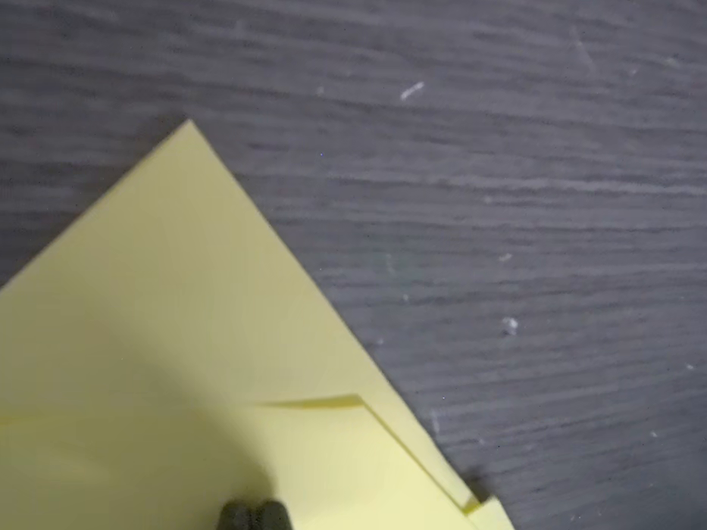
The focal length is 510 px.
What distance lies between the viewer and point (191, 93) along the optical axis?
0.214 feet

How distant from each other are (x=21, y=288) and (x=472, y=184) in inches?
2.95

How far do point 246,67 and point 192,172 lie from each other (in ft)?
0.051

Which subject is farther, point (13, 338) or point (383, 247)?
point (383, 247)

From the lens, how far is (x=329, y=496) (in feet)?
0.347

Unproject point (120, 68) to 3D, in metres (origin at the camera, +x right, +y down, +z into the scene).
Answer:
(-0.030, -0.024, 0.060)

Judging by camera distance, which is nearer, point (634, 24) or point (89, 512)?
point (89, 512)

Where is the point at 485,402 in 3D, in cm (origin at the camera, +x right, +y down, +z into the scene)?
(2.7, 2.7, 12.0)

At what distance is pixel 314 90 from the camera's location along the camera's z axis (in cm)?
7.4

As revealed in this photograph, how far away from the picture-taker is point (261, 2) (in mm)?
66

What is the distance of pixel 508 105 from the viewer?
0.093 m

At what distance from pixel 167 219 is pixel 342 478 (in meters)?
0.064

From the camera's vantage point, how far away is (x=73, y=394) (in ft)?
0.233

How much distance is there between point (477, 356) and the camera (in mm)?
113

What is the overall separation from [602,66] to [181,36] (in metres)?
0.075

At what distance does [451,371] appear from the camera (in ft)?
0.363

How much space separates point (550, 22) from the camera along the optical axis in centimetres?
9.1

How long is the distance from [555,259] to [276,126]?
0.066 m

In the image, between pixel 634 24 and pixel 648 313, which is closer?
pixel 634 24

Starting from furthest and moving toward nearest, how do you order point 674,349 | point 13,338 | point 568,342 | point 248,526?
point 674,349, point 568,342, point 248,526, point 13,338

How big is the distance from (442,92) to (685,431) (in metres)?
0.131

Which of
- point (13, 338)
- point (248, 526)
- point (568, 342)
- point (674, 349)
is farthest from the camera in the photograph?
point (674, 349)

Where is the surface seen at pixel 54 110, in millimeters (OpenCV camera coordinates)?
(-37, -18, 57)
